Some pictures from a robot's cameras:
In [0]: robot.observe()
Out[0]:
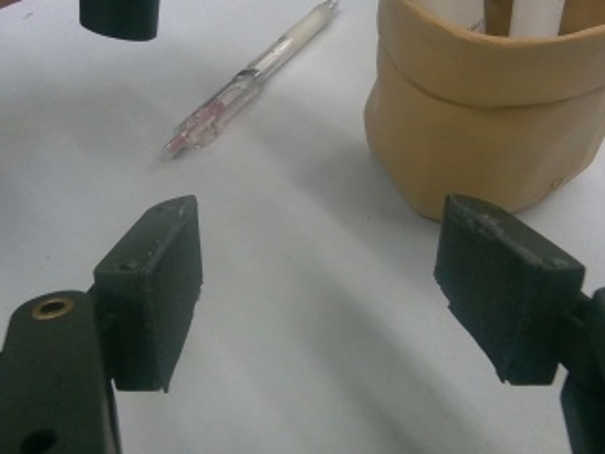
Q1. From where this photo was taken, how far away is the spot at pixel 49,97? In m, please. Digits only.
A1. 0.221

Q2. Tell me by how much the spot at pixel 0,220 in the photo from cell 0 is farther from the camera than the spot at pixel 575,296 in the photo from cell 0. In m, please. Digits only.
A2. 0.101

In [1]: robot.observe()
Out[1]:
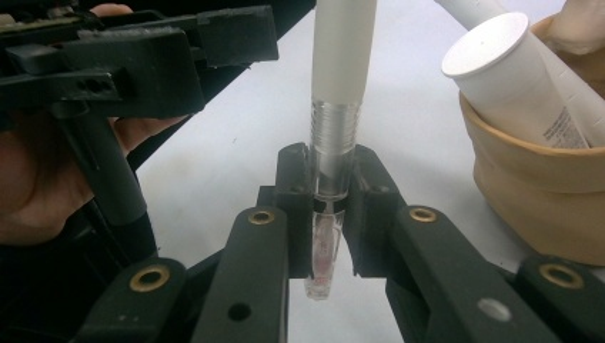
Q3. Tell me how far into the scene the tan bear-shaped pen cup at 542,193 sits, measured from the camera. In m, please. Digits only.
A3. 0.101

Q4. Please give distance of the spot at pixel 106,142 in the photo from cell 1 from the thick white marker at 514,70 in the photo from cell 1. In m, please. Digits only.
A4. 0.182

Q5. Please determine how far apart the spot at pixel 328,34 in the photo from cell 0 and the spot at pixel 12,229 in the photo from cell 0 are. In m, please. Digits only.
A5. 0.191

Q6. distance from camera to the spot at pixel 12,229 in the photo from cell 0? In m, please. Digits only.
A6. 0.170

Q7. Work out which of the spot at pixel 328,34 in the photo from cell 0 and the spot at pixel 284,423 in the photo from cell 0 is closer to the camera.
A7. spot at pixel 284,423 in the photo from cell 0

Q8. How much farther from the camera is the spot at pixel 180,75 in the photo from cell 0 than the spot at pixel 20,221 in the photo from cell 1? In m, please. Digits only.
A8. 0.048

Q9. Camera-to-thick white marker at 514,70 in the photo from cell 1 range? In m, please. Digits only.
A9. 0.094

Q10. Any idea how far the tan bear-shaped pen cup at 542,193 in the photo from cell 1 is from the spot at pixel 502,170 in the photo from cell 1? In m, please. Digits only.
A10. 0.013

